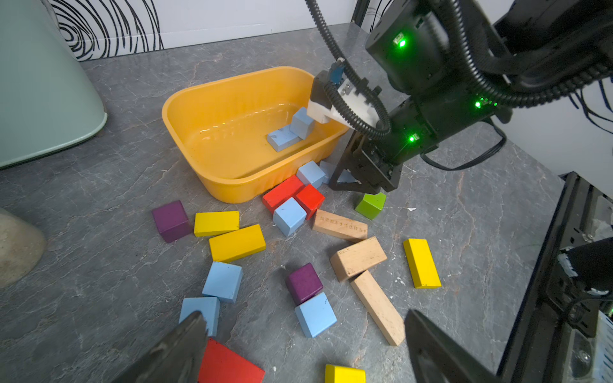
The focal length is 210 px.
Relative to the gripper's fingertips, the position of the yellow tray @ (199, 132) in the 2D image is higher.
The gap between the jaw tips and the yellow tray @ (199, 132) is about 31.5cm.
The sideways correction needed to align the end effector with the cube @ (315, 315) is 1.1cm right.
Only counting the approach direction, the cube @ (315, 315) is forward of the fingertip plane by 7.8cm.
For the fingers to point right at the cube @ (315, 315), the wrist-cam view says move down.
